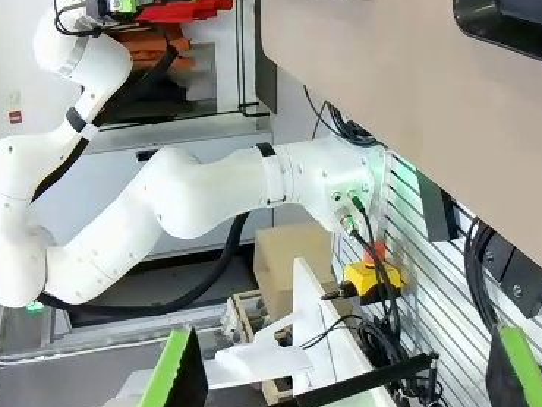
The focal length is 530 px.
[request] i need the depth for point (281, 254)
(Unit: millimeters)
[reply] 3045 millimeters
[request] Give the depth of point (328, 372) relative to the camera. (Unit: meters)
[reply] 1.176 meters
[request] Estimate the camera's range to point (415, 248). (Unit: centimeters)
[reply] 84.2 centimeters
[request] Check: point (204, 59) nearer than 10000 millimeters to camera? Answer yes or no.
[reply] yes
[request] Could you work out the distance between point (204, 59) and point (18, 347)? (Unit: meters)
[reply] 2.746 meters
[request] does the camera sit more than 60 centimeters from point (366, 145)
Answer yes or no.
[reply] yes
